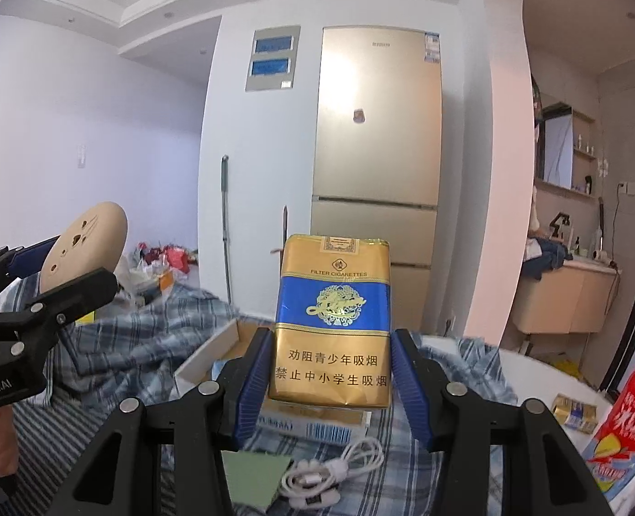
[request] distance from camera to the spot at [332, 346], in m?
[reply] Somewhere near 0.113m.
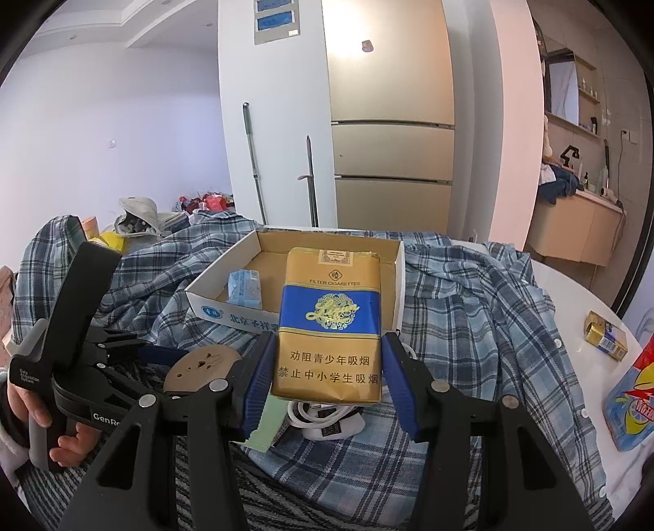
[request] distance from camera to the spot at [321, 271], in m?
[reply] Somewhere near 0.137m.
